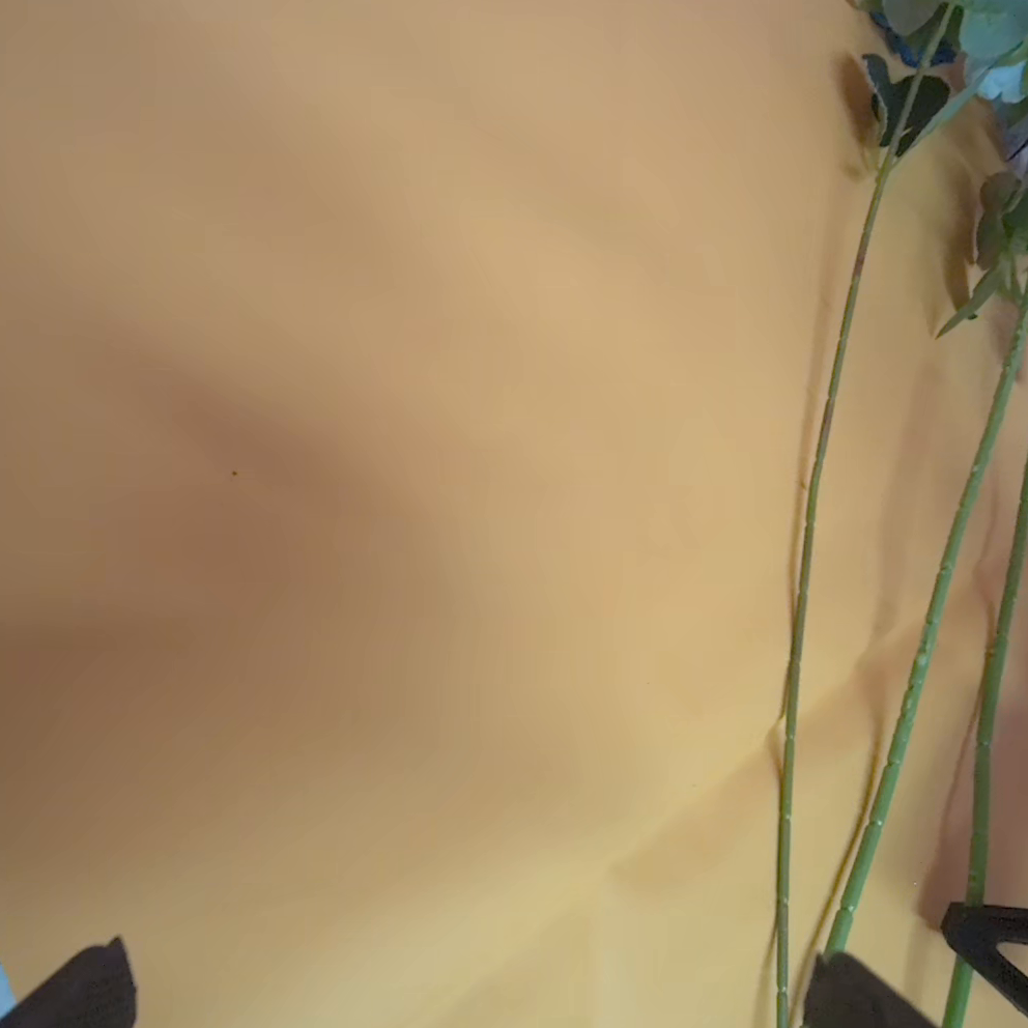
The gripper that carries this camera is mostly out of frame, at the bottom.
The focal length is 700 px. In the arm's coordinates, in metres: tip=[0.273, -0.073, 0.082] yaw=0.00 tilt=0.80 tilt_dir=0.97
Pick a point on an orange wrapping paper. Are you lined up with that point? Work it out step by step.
Orange wrapping paper: at (362, 291)
Going straight down, the gripper lands at: (288, 886)
Error right in the image ≈ 0.013 m
Error up in the image ≈ 0.138 m
Image right, in the arm's axes = (cos(yaw), sin(yaw)) = (cos(0.00), sin(0.00)) = (1.000, 0.000)
Image up, in the arm's axes = (-sin(yaw), cos(yaw)) = (0.000, 1.000)
Move = error right * image right + error up * image up = 0.013 * (1.000, 0.000) + 0.138 * (0.000, 1.000) = (0.013, 0.138) m
New position = tip + move = (0.273, -0.073) + (0.013, 0.138) = (0.286, 0.065) m
Length of the move = sqrt(0.013^2 + 0.138^2) = 0.139 m
Lined up (within 0.02 m)? 0.139 >= 0.02, so no
